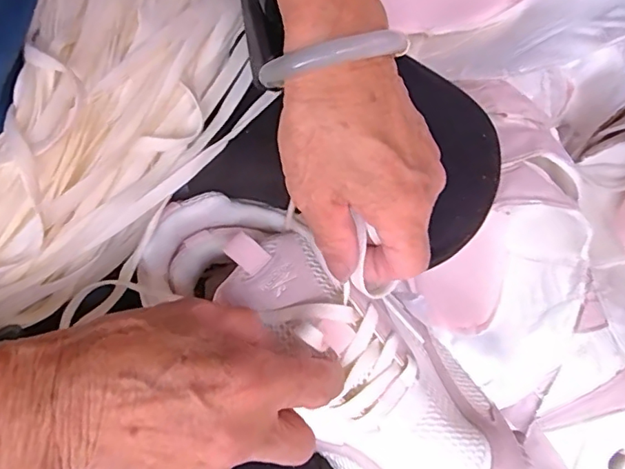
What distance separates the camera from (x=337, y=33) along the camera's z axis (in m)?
0.210

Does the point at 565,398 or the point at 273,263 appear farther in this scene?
the point at 565,398

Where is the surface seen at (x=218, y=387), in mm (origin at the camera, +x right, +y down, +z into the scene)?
(-37, 59, 208)

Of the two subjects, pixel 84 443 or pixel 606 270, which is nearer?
pixel 84 443

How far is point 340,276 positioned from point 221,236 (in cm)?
8.3

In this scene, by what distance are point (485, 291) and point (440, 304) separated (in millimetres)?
38

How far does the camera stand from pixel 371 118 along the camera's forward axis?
0.218 meters

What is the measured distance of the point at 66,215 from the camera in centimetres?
26.3

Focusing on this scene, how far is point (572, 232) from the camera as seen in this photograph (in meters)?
0.432

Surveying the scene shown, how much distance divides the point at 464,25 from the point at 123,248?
0.908 ft

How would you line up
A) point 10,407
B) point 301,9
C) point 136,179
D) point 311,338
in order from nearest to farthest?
point 10,407 < point 301,9 < point 311,338 < point 136,179

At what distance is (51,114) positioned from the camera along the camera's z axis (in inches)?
10.07

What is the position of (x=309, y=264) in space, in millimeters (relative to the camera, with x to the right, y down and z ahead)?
(-3, 16, 296)

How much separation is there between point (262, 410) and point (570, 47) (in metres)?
0.285

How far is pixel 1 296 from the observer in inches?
9.85

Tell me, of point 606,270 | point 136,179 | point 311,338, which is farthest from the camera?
point 606,270

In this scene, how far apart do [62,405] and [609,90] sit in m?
0.514

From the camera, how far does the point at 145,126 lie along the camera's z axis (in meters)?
0.281

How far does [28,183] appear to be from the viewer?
9.37 inches

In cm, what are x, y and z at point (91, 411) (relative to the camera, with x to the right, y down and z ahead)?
(-8.3, 6.6, 19.7)

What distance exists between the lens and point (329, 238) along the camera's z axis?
253 millimetres

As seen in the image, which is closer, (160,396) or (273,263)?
(160,396)

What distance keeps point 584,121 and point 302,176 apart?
381 millimetres
